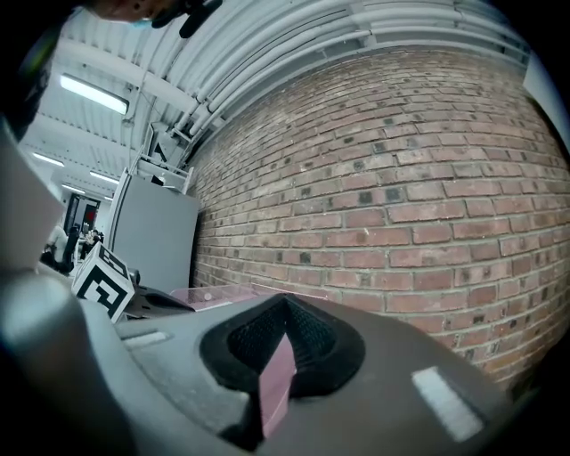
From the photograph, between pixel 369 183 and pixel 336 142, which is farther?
pixel 336 142

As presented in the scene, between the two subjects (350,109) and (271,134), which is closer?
(350,109)

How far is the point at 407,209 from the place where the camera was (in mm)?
288

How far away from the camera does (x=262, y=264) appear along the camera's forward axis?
528 millimetres

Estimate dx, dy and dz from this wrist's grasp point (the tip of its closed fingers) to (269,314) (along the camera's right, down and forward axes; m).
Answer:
(-0.003, 0.006, -0.024)

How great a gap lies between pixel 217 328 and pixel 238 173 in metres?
0.864

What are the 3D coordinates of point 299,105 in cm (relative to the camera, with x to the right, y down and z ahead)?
(8.6, -70.7, 61.2)

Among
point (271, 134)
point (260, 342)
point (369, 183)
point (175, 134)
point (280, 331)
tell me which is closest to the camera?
point (260, 342)

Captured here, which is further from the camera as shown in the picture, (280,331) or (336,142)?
(336,142)

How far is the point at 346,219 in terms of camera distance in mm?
383

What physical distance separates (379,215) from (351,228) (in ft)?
0.291

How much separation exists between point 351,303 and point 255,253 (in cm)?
40.4

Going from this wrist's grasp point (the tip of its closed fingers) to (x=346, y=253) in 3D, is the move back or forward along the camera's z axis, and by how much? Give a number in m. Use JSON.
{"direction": "forward", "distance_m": 0.256}

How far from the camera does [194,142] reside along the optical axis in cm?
145.7

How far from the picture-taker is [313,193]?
46.0cm

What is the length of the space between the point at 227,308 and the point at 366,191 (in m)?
0.435

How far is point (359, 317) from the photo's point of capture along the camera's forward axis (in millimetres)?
68

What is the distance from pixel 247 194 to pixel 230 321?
26.53 inches

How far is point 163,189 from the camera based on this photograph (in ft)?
2.136

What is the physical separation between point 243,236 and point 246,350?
1.936 ft

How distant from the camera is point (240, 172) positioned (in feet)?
2.511

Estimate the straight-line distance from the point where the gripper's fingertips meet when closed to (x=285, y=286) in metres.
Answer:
0.375

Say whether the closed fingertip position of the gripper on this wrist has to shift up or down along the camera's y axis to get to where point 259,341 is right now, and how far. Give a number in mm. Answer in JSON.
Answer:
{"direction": "down", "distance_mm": 21}

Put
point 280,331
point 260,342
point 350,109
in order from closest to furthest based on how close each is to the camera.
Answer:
point 260,342
point 280,331
point 350,109

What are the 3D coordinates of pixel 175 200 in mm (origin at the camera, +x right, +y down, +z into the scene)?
(-707, -178, 719)

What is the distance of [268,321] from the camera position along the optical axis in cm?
8.1

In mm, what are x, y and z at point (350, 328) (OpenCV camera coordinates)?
(36, 54, 59)
